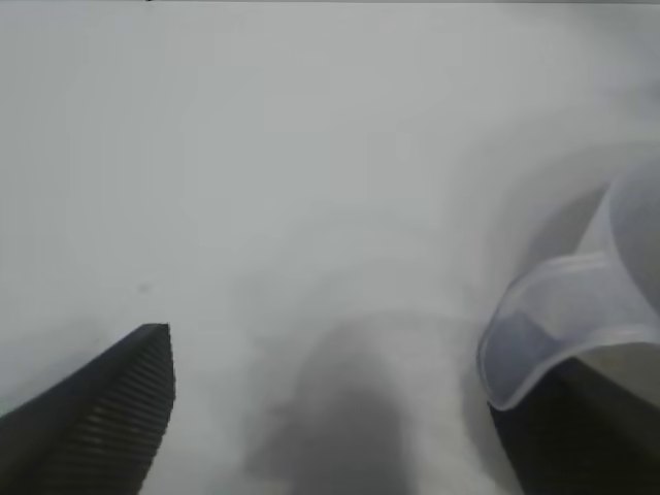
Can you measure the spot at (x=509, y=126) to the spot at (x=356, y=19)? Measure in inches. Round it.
5 inches

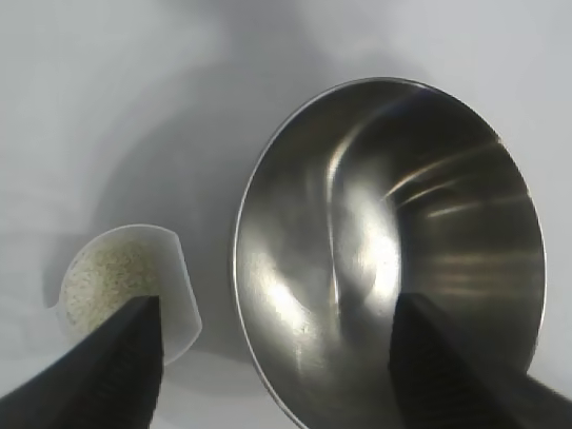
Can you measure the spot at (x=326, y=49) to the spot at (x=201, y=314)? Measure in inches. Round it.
9 inches

